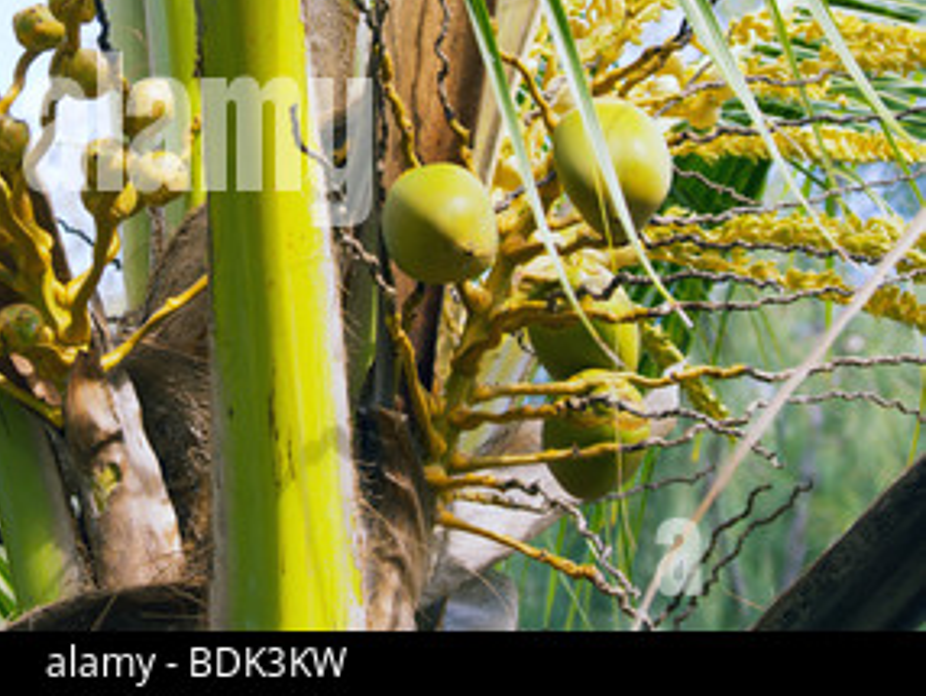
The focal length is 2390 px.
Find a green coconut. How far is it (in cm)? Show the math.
Pixel: (597, 435)
Endpoints: (581, 496), (610, 373)
Span in the image = √((610 − 581)² + (496 − 373)²) = 126 px
Actual span ≈ 13.3 cm
Depth = focal length × actual span ÷ span in the image = 2390 × 13.3 ÷ 126 = 252.3 cm
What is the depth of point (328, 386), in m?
2.268
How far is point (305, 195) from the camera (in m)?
2.308
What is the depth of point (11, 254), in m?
2.479
